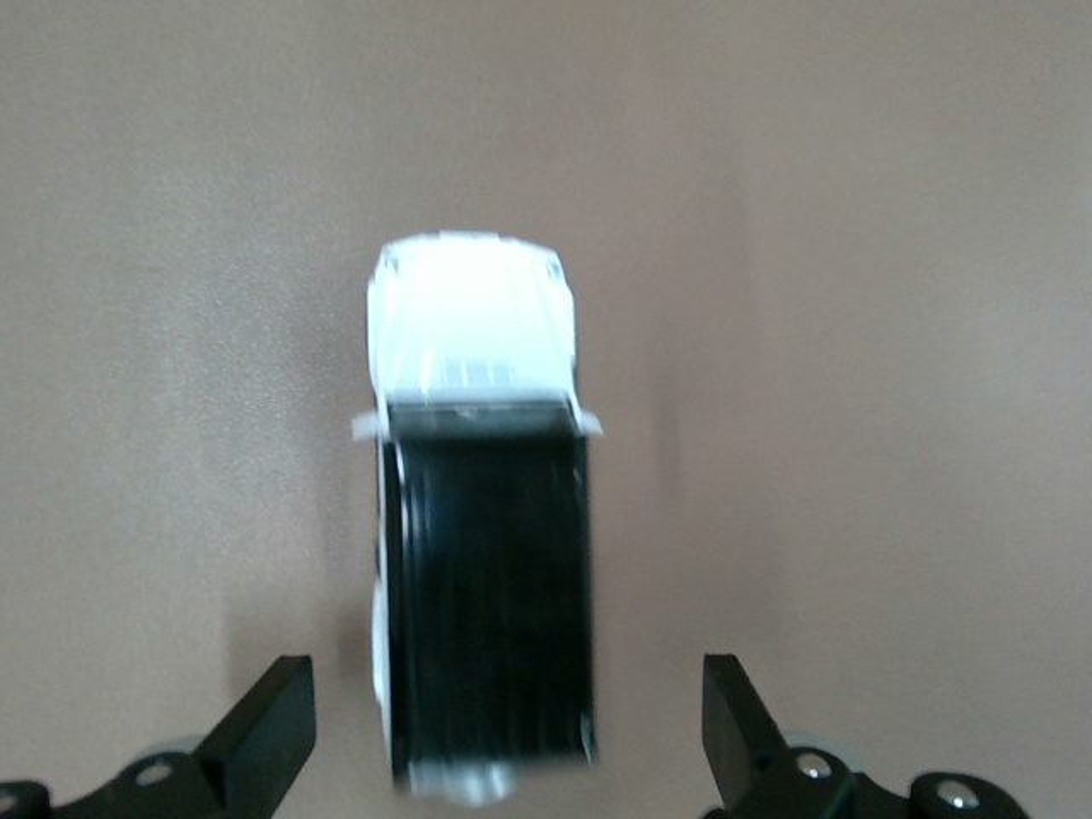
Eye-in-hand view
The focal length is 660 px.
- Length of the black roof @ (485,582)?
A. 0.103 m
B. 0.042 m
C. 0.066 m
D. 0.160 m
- C.
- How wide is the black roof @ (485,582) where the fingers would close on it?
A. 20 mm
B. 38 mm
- B.
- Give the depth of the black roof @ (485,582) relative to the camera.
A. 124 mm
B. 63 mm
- A.
